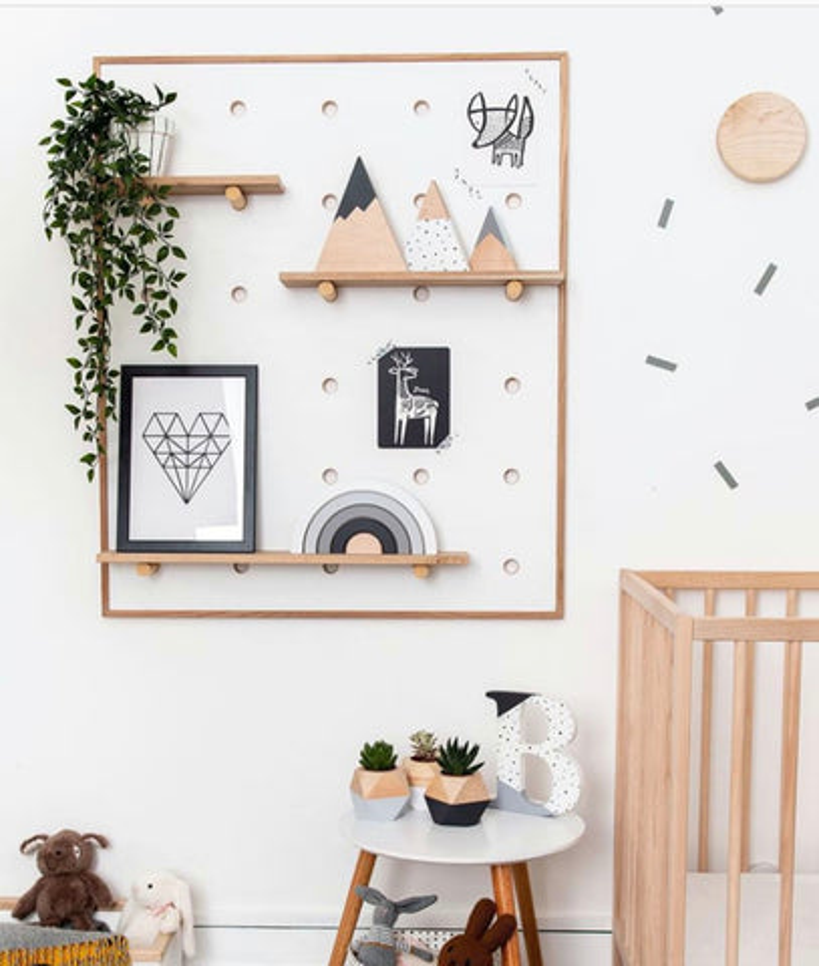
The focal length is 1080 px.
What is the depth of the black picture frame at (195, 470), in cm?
203.3
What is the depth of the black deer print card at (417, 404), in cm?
202.1
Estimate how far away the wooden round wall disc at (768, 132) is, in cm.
196.8
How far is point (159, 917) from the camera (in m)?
2.033
